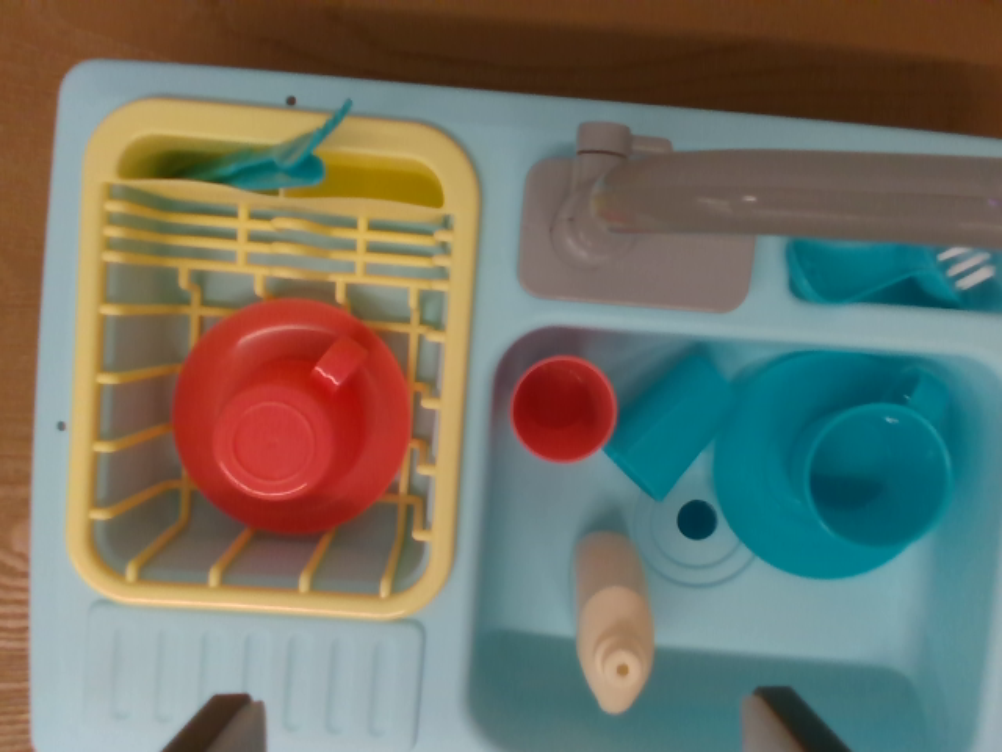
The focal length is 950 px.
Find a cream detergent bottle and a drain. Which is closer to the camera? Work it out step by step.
Cream detergent bottle: pixel (612, 619), depth ≈ 34.3 cm
Drain: pixel (695, 520), depth ≈ 43.3 cm
Comparison: 34.3 < 43.3
Closer: cream detergent bottle
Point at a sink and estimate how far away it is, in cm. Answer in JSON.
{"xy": [517, 658], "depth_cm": 42.5}
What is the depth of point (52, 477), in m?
0.36
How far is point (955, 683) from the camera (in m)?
0.40
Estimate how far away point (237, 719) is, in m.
0.13
